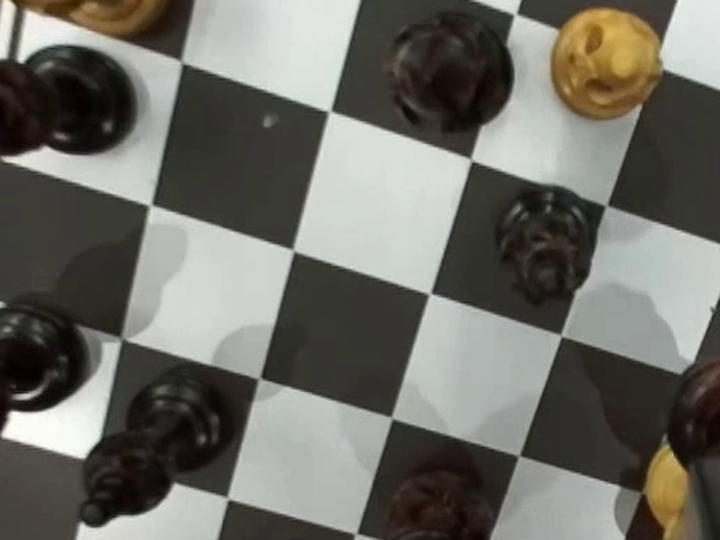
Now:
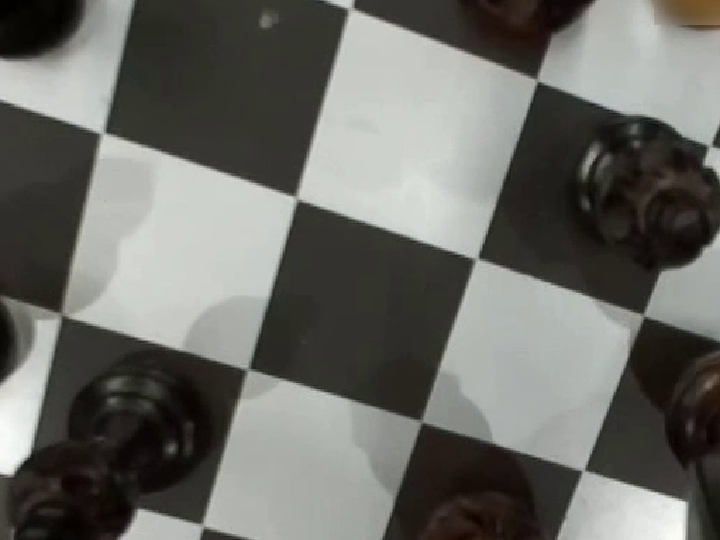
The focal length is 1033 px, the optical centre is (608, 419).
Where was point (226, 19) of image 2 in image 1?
[238, 121]
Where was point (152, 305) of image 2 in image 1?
[188, 331]
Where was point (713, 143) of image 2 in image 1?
[609, 204]
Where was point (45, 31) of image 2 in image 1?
[109, 134]
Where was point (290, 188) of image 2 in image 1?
[288, 243]
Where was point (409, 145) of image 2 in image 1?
[376, 210]
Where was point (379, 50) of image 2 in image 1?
[351, 141]
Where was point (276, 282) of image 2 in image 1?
[280, 313]
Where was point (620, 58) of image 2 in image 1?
[536, 141]
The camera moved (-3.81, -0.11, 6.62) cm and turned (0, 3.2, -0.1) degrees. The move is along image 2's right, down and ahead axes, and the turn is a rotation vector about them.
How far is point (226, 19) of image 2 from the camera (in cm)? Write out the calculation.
Match in image 1: (238, 121)
Lens distortion: small
With the camera's turn undone = (238, 121) rotated by (0, -3.2, 0.1) degrees = (172, 114)
Parallax in y = 114 − 19 = 95 px
Pixels from centre = 114 − 419 = -305 px
Depth = (focal length × move down − pixels from centre × move ahead) / parallax = (1033 × (-0.11) − (-305) × 6.62) / 95 = (-113.63 − (-2019.1)) / 95 = 1905.47 / 95 = 20.1 cm
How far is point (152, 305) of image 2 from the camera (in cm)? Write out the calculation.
Match in image 1: (188, 331)
Lens distortion: small
With the camera's turn undone = (188, 331) rotated by (0, -3.2, 0.1) degrees = (119, 328)
Parallax in x = 119 − 152 = -33 px
Pixels from centre = 119 − 608 = -489 px
Depth = (focal length × move right − pixels from centre × move ahead) / parallax = (1033 × (-3.81) − (-489) × 6.62) / (-33) = (-3935.73 − (-3237.18)) / (-33) = -698.55 / (-33) = 21.2 cm
